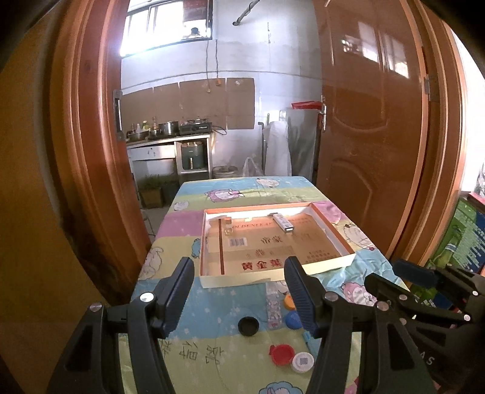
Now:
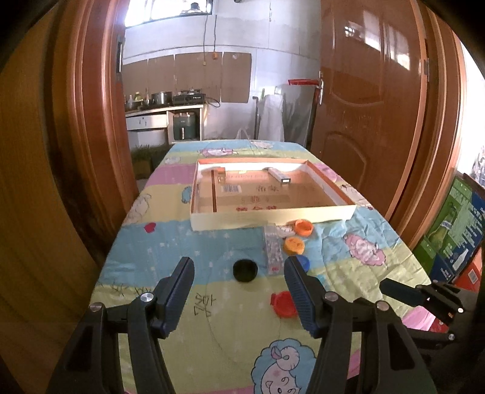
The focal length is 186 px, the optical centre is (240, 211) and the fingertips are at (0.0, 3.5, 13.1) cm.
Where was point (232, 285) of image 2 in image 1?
[237, 339]
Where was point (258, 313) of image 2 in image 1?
[258, 362]
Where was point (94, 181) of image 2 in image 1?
[108, 242]
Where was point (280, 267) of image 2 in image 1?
[279, 323]
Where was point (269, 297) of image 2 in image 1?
[268, 348]
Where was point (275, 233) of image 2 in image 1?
[276, 291]
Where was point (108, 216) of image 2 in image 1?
[124, 272]
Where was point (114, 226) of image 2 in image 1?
[131, 280]
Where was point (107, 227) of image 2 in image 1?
[124, 282]
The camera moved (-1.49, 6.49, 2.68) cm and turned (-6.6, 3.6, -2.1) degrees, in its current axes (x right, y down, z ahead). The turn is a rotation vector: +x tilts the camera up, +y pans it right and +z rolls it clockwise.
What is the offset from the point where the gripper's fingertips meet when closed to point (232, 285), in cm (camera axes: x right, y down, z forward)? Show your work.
Match in image 1: (237, 339)
Lens distortion: too large to triangulate
Depth ≈ 20.8 cm
Right of the camera ≈ -0.9 cm
Down from the camera ≈ 8.7 cm
From the fingertips = (right, down, depth) − fingertips = (-0.9, 8.7, 20.8) − (0.0, 3.5, 13.1) = (-0.9, 5.2, 7.7) cm
Between the fingers? no
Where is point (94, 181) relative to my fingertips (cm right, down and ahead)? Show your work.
Match in image 1: (108, 242)
Lens distortion: too large to triangulate
Depth ≈ 21.7 cm
Right of the camera ≈ -22.4 cm
Down from the camera ≈ -4.7 cm
From the fingertips = (right, down, depth) − fingertips = (-22.4, -4.7, 21.7) − (0.0, 3.5, 13.1) = (-22.4, -8.2, 8.6) cm
Between the fingers? no
